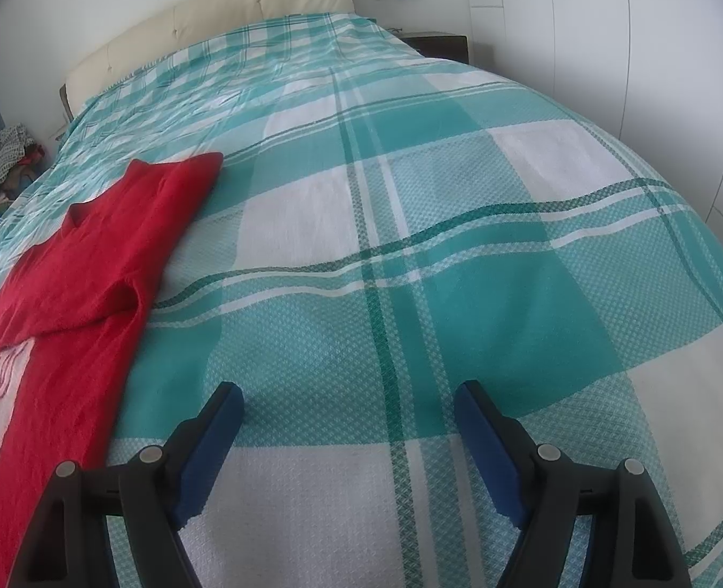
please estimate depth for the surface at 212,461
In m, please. 0.079
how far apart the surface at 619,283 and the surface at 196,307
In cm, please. 20.9
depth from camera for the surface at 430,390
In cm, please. 11.2
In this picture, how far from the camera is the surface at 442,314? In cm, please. 13.1
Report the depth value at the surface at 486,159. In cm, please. 17.7
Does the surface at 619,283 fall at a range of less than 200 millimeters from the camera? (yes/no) Yes.
